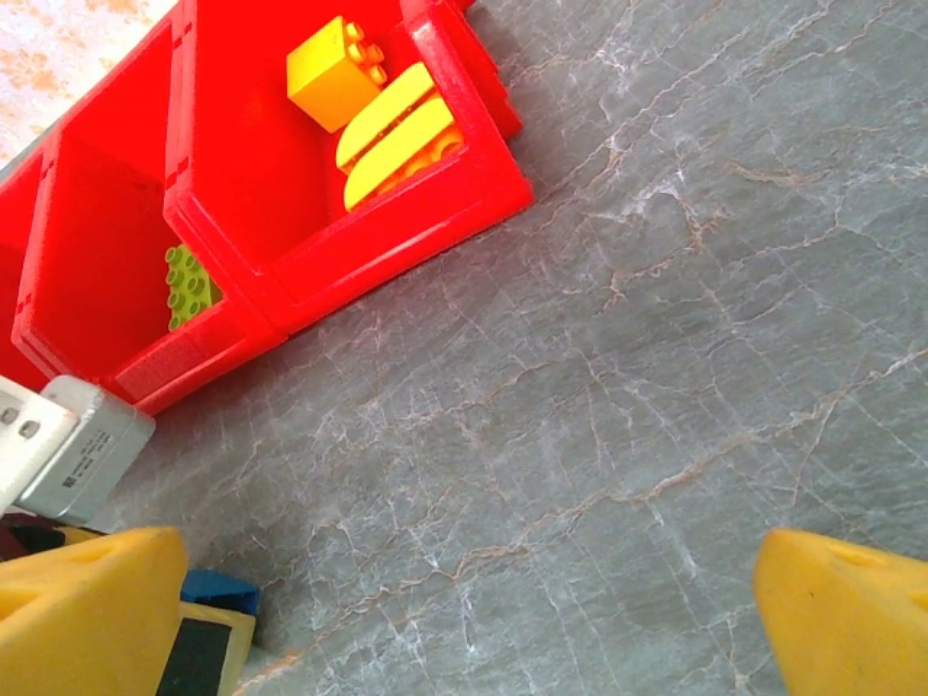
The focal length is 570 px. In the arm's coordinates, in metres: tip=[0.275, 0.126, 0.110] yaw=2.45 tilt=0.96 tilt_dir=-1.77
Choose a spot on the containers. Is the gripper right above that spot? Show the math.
Containers: at (406, 216)
Spot straight below the gripper: (649, 554)
Offset right in the picture ≈ -0.062 m
Offset up in the picture ≈ 0.115 m
Picture right, in the arm's axes = (cos(yaw), sin(yaw)) = (cos(2.45), sin(2.45)) = (-0.770, 0.638)
Picture up, in the arm's axes = (-sin(yaw), cos(yaw)) = (-0.638, -0.770)
Move = offset right * picture right + offset up * picture up = -0.062 * (-0.770, 0.638) + 0.115 * (-0.638, -0.770) = (-0.026, -0.128) m
Goal = tip + move = (0.275, 0.126) + (-0.026, -0.128) = (0.249, -0.002) m
Distance to move = sqrt((-0.026)^2 + (-0.128)^2) = 0.131 m
Lined up (within 0.02 m)? 0.131 >= 0.02, so no
